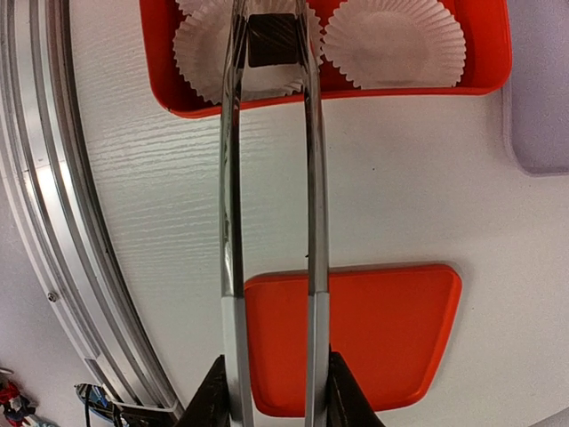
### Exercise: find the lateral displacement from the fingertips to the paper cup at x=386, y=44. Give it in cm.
right: 6.9

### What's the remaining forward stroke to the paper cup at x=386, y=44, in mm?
129

